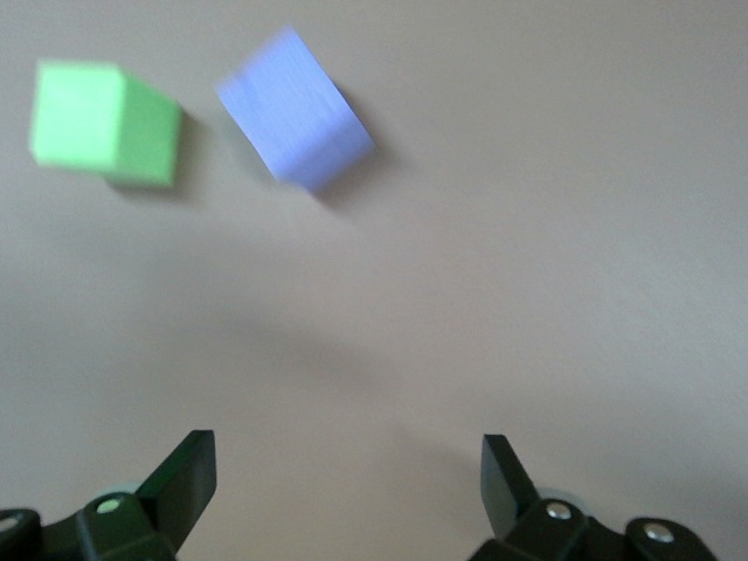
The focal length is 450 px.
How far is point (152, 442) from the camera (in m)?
0.345
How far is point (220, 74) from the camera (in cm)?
33.1
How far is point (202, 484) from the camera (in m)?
0.141
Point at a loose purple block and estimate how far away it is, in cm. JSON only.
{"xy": [296, 110], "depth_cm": 25.9}
